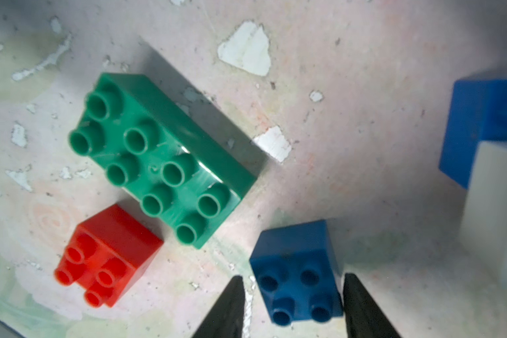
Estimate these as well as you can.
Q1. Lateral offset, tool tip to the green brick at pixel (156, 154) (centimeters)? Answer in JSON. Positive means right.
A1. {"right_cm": -5}

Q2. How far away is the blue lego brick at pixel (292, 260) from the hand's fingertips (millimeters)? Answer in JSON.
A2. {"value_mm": 17}

